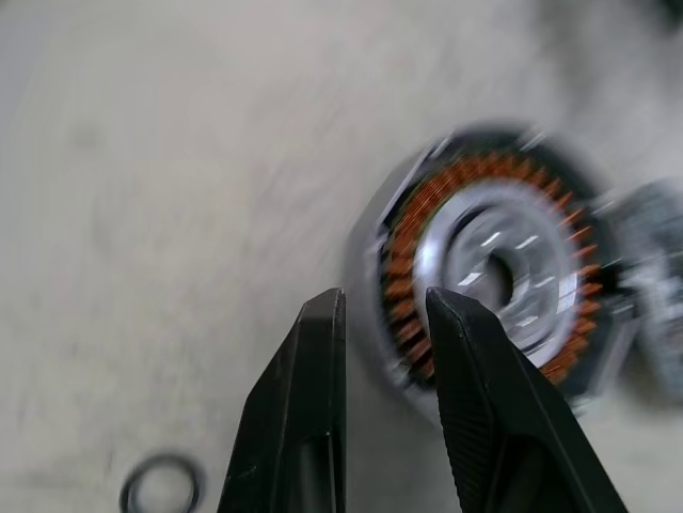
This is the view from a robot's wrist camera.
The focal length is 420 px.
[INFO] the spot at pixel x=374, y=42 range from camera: 0.142 m
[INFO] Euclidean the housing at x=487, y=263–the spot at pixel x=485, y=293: 0.009 m
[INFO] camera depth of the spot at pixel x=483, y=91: 0.155 m
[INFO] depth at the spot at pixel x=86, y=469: 0.102 m
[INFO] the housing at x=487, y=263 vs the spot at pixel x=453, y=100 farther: the spot at pixel x=453, y=100
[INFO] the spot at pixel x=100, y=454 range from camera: 0.103 m
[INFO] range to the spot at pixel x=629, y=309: 0.137 m
